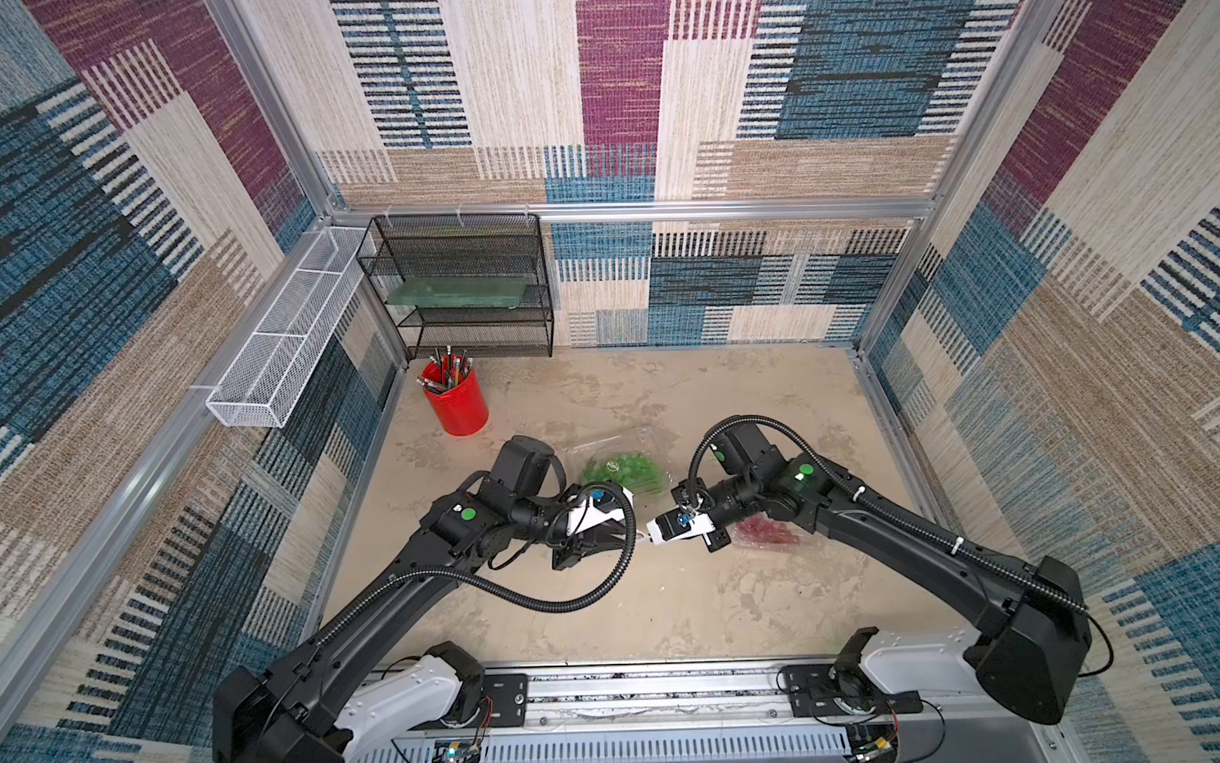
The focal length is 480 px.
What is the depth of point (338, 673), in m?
0.415
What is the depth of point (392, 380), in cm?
123.9
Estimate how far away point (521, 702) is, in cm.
74.4
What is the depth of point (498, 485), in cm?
57.5
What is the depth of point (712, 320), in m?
1.222
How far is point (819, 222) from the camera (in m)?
1.016
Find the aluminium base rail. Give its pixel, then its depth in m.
(733, 711), 0.741 m
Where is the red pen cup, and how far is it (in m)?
(452, 388), 0.972 m
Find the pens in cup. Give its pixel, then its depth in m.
(447, 372), 1.011 m
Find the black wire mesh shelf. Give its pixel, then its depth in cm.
(445, 281), 109.2 cm
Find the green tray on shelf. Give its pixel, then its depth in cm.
(424, 292), 100.0 cm
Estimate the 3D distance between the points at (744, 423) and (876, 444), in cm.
61.3
